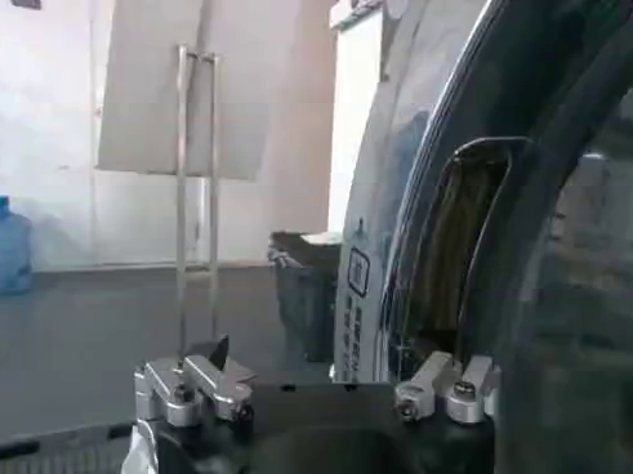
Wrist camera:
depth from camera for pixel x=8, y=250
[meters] 2.23 meters
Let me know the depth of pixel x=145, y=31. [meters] 1.12 meters
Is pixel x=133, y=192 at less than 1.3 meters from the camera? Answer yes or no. no
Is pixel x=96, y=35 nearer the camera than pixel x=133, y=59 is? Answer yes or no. no
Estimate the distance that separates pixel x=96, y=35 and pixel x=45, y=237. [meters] 1.37 meters
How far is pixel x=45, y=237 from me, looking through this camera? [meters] 2.72 meters
